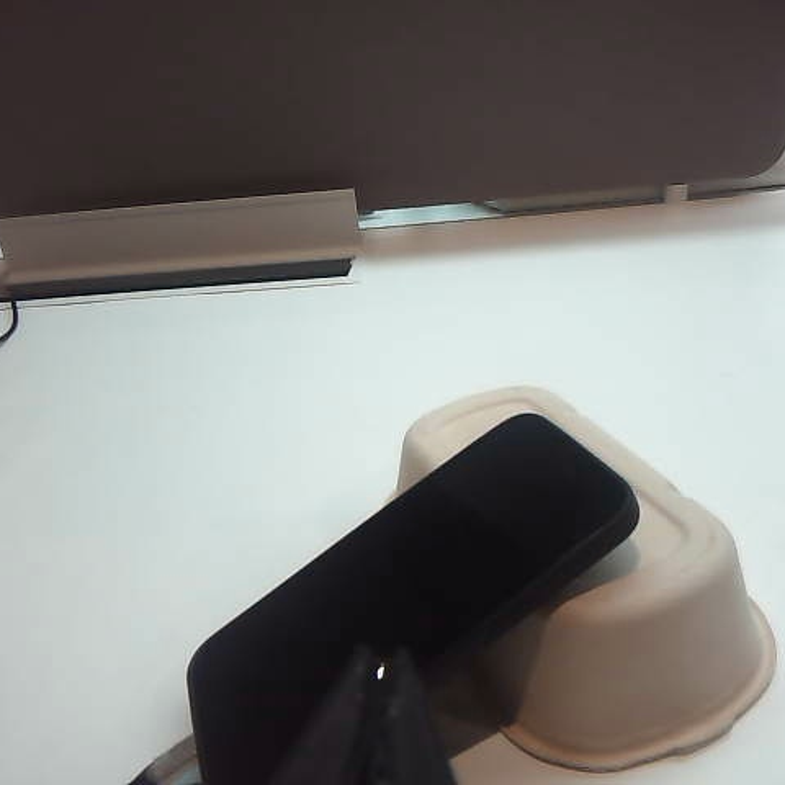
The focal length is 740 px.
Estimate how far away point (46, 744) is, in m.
0.27
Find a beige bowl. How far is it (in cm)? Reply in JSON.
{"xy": [650, 654], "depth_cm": 24.5}
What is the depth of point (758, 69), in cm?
71.6
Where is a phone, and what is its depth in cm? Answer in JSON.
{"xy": [475, 547], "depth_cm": 25.7}
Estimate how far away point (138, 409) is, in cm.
49.2
